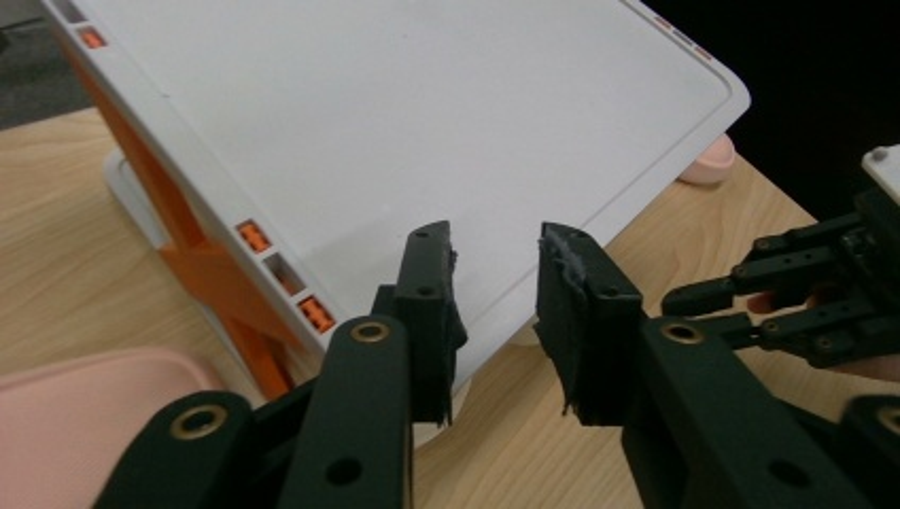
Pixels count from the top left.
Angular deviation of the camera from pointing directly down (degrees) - 35 degrees
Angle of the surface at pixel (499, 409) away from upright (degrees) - 90 degrees
